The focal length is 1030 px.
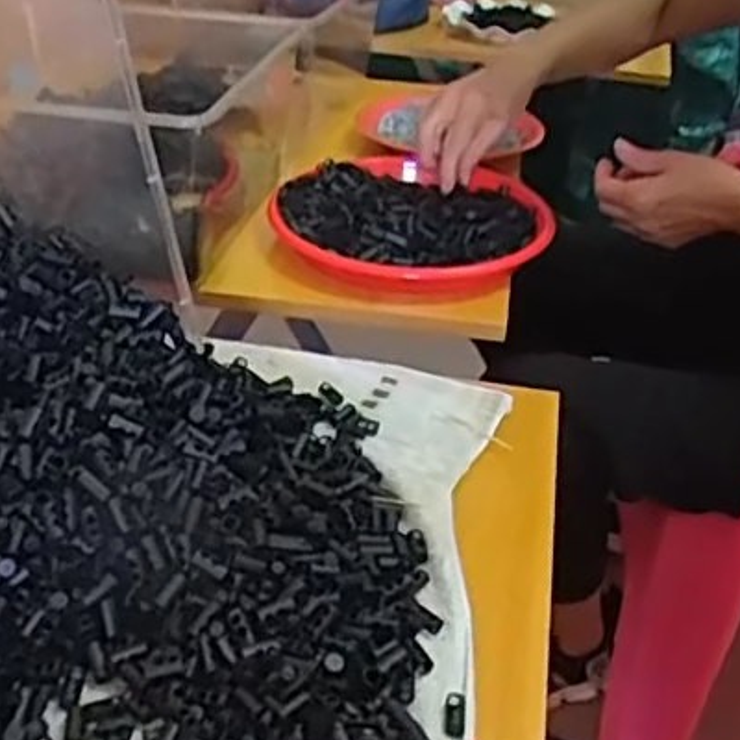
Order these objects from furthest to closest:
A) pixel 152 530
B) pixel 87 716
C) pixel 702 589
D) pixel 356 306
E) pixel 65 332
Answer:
1. pixel 702 589
2. pixel 356 306
3. pixel 65 332
4. pixel 152 530
5. pixel 87 716

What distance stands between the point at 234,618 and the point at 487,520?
33.6 centimetres

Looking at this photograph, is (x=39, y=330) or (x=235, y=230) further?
(x=235, y=230)

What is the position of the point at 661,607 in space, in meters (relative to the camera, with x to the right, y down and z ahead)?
(0.291, 0.237, 1.031)

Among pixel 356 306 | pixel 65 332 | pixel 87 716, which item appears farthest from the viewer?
pixel 356 306

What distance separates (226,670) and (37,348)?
9.41 inches

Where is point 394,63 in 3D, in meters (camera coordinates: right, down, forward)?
(0.035, -0.432, 1.445)

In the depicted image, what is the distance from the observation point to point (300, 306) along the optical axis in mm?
797

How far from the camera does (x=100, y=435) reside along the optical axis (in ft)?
1.72

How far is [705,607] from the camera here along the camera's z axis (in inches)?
37.92

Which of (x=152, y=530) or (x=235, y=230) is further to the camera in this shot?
(x=235, y=230)

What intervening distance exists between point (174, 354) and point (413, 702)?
9.32 inches

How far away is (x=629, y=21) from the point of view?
3.588 ft

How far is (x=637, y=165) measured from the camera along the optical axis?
865mm

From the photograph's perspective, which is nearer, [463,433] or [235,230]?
[463,433]

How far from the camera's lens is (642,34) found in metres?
1.11

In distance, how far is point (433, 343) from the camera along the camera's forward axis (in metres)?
0.80

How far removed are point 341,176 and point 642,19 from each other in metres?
0.41

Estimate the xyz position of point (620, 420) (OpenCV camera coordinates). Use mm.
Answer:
(204, 41, 838)

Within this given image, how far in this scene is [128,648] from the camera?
0.48 metres

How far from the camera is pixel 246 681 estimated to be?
1.510 feet

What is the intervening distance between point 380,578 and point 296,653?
3.07 inches

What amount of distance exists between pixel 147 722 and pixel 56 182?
0.53 metres
